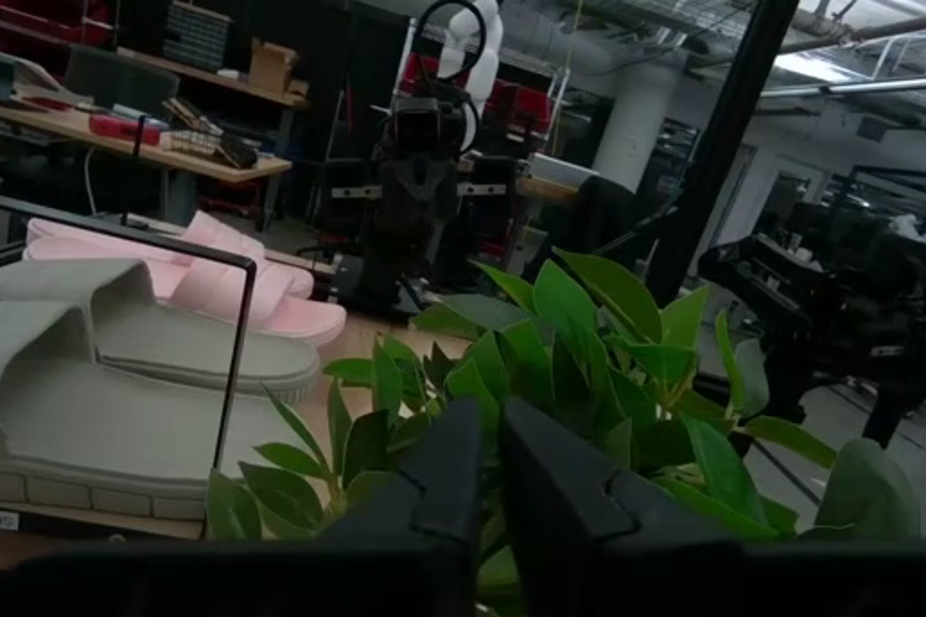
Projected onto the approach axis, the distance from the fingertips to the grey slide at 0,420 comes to 13.2cm.
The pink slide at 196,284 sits 38.8cm from the gripper's fingertips.
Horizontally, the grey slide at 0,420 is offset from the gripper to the left.
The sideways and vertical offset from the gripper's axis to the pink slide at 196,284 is 19.5cm to the left and 6.4cm down.
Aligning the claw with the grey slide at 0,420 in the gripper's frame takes 20.7cm to the left and 7.2cm down.
